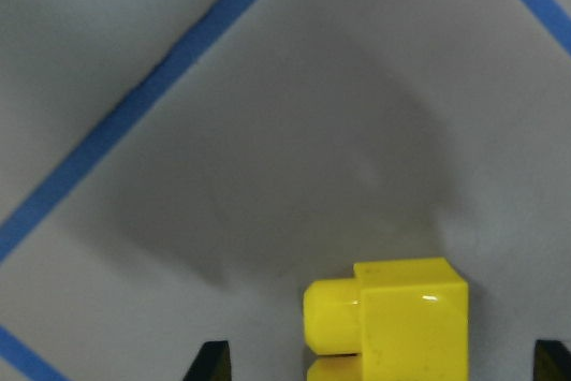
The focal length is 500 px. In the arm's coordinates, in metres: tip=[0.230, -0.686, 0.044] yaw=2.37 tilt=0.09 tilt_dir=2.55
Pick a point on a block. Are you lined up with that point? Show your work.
Block: at (392, 340)
Going straight down, the gripper lands at: (378, 331)
Offset right in the picture ≈ 0.005 m
Offset up in the picture ≈ -0.004 m
Picture right, in the arm's axes = (cos(yaw), sin(yaw)) = (cos(2.37), sin(2.37)) = (-0.717, 0.697)
Picture up, in the arm's axes = (-sin(yaw), cos(yaw)) = (-0.697, -0.717)
Move = offset right × picture right + offset up × picture up = 0.005 × (-0.717, 0.697) + (-0.004) × (-0.697, -0.717) = (-0.001, 0.006) m
New position = tip + move = (0.230, -0.686) + (-0.001, 0.006) = (0.229, -0.680) m
Distance to move = √((-0.001)² + 0.006²) = 0.006 m
Lined up (within 0.02 m)? 0.006 < 0.02, so yes
